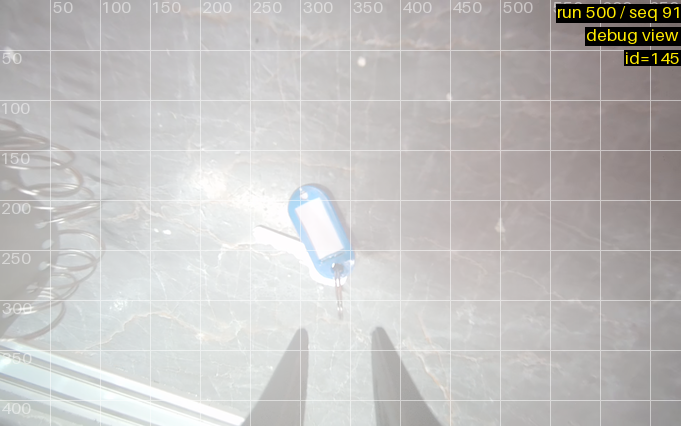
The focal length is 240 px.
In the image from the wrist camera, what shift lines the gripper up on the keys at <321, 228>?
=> 0.9 centimetres to the left, 2.6 centimetres up
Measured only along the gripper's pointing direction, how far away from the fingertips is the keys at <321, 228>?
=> 4.0 centimetres
